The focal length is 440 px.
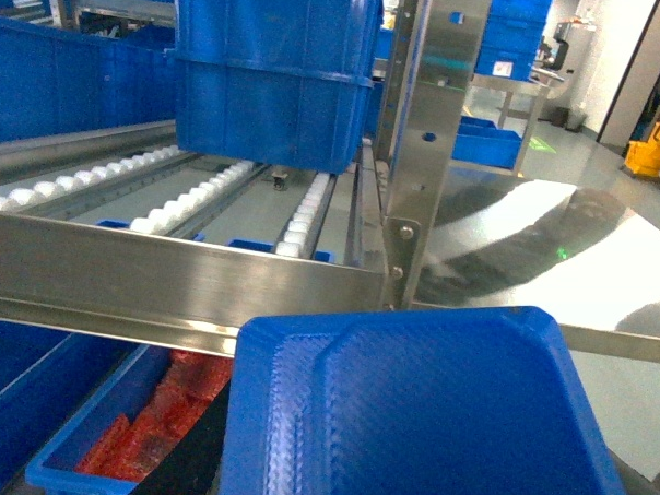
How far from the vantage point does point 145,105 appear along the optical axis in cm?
95.7

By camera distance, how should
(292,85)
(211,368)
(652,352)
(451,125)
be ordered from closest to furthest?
1. (451,125)
2. (652,352)
3. (292,85)
4. (211,368)

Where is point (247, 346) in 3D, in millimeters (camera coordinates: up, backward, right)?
(-16, -72, -13)

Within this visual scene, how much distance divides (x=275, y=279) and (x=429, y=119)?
0.20 m

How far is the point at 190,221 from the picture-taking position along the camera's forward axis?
0.52 metres

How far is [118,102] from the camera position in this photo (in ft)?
2.81

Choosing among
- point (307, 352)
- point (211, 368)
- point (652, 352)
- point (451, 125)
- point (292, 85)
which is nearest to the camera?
point (307, 352)

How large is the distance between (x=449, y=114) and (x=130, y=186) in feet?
1.52

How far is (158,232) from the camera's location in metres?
0.45

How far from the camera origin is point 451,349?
6.4 centimetres

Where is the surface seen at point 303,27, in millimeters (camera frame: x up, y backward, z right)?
(349, -714, -42)

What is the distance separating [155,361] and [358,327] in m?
0.91

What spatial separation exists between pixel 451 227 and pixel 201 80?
1.616 feet

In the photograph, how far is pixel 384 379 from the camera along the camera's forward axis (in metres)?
0.06

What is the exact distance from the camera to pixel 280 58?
2.409 ft

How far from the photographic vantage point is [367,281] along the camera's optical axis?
0.33 meters

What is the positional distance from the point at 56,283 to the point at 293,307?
0.19m

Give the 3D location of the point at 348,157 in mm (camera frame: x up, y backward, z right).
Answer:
(159, -793, 32)

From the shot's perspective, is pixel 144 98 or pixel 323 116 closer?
pixel 323 116

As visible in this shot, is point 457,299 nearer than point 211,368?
Yes

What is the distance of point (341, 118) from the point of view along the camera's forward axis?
29.70 inches

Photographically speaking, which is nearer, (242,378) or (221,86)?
(242,378)

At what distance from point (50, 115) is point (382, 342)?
0.79m
